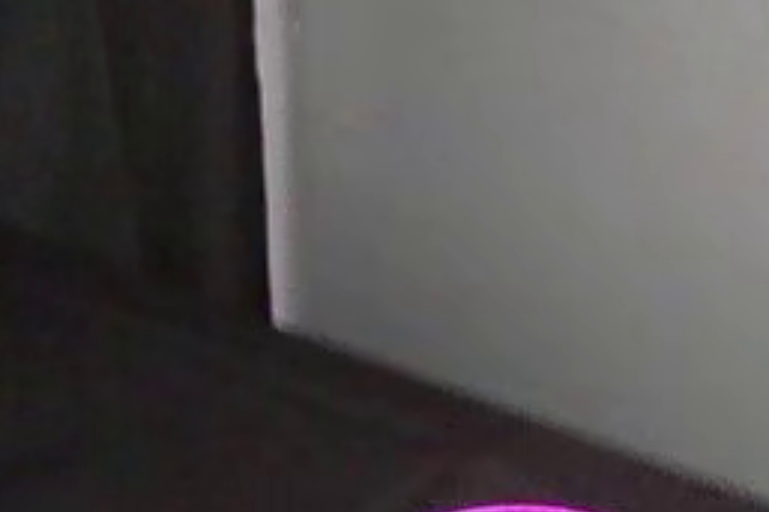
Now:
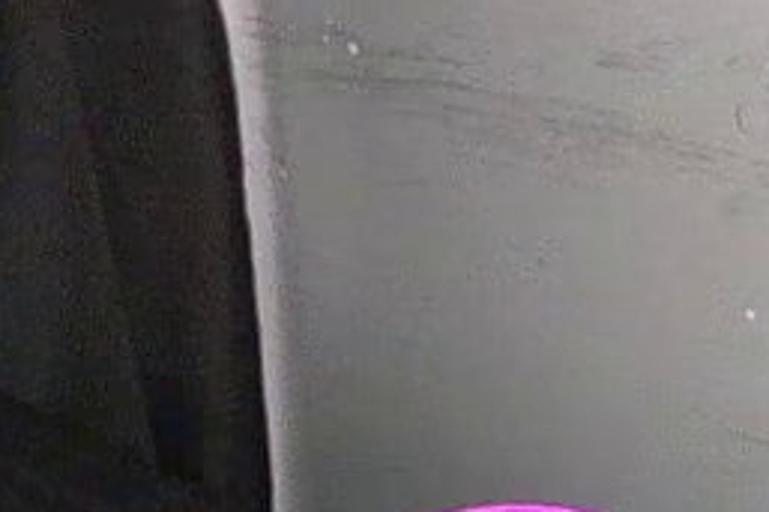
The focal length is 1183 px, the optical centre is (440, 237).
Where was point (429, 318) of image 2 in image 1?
[446, 177]
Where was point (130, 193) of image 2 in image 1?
[135, 39]
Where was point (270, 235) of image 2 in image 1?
[280, 96]
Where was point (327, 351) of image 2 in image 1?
[336, 221]
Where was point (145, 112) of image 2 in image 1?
out of view
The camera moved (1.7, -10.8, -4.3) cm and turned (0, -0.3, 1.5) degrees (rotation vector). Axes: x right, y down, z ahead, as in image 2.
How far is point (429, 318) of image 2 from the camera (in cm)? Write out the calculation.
Match in image 1: (446, 177)
Lens distortion: small
With the camera's turn undone = (446, 177) rotated by (0, 0.3, -1.5) degrees = (451, 177)
Parallax in y = 177 - 318 = -141 px
Pixels from centre = 177 - 237 = -60 px
Depth = (focal length * move down - pixels from centre * move ahead) / parallax = (1183 * (-10.8) - (-60) * (-4.3)) / (-141) = (-12776.4 - 258) / (-141) = -13034.4 / (-141) = 92.4 cm
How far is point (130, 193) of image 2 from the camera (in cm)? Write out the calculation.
Match in image 1: (135, 39)
Lens distortion: small
With the camera's turn undone = (135, 39) rotated by (0, 0.3, -1.5) degrees = (137, 47)
Parallax in y = 47 - 193 = -146 px
Pixels from centre = 47 - 237 = -190 px
Depth = (focal length * move down - pixels from centre * move ahead) / parallax = (1183 * (-10.8) - (-190) * (-4.3)) / (-146) = (-12776.4 - 817) / (-146) = -13593.4 / (-146) = 93.1 cm
